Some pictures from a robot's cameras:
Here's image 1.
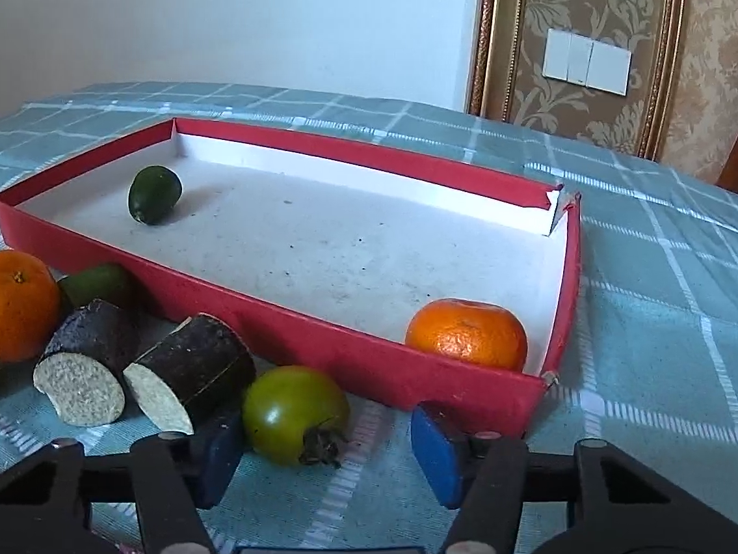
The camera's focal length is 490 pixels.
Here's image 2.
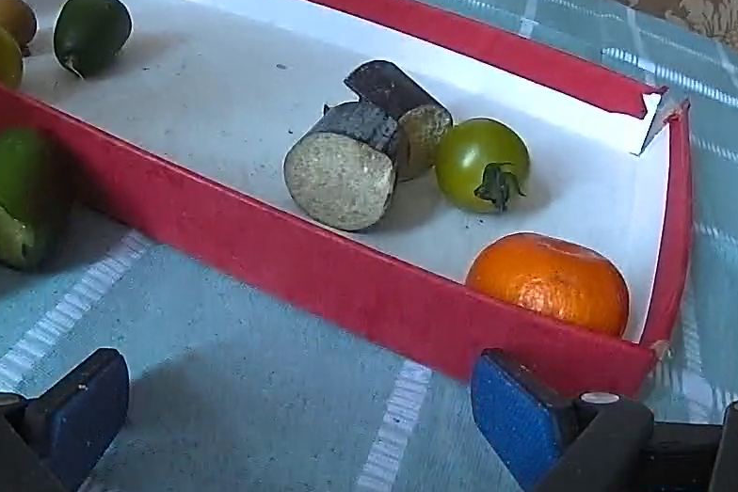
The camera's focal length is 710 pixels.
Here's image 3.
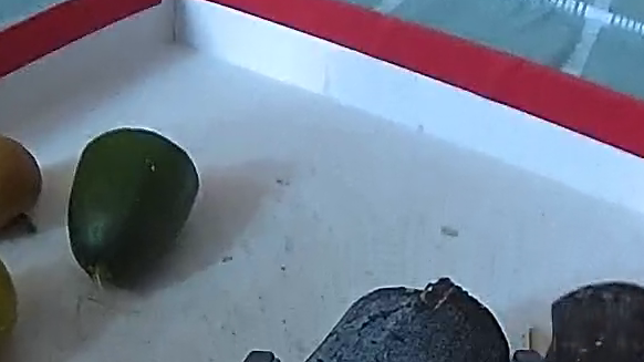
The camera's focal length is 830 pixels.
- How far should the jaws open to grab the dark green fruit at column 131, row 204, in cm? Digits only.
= 3.0
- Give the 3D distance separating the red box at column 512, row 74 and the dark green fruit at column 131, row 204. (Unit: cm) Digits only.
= 12.8
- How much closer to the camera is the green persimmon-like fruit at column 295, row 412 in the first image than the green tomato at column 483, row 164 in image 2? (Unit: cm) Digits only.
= 9.1
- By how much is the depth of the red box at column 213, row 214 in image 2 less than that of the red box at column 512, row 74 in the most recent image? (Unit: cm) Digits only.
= 7.2
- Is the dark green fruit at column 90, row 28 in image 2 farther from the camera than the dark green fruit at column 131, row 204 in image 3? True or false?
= true
